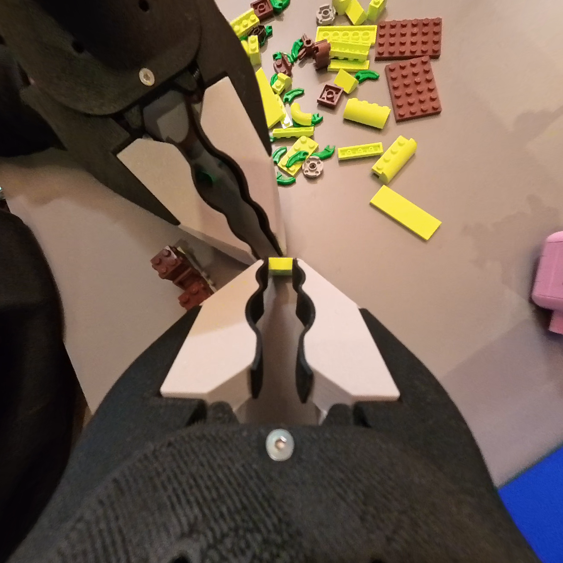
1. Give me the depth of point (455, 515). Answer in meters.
0.041 meters
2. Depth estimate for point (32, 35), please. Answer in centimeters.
8.5 centimeters
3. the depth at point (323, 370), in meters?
0.070 meters
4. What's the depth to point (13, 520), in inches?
6.9 inches
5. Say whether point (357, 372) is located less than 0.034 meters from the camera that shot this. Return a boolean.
False
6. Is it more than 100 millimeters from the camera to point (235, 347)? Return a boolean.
False
